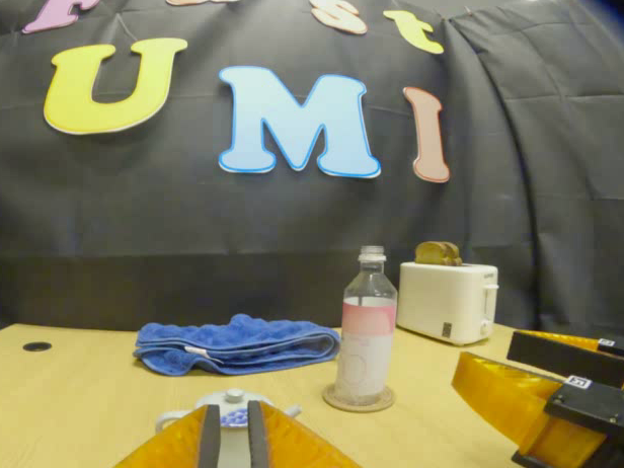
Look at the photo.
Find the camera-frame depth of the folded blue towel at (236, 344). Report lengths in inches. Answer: About 19.3 in from the camera.
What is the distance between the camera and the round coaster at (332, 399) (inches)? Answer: It's roughly 14.2 in from the lens.
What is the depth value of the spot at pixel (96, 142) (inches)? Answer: That's 23.4 in.
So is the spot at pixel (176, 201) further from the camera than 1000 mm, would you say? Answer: no
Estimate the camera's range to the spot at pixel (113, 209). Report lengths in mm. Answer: That's 595 mm.
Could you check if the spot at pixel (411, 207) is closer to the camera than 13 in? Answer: no
